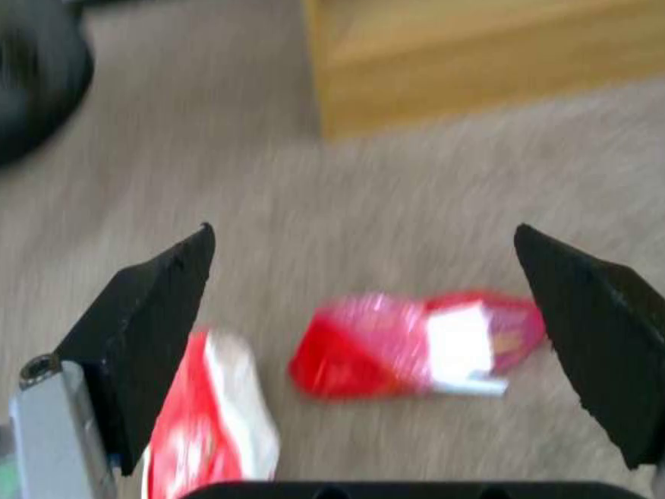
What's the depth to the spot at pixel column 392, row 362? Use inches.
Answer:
It's 12.7 inches away.
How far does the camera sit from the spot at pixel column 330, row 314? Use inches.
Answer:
I'd say 13.2 inches.
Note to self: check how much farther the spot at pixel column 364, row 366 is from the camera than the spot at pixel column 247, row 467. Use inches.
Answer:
Just about 2.3 inches.
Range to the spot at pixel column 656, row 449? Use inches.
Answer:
3.0 inches, roughly.
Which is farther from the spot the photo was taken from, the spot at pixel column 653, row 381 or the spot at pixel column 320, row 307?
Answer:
The spot at pixel column 320, row 307 is further.
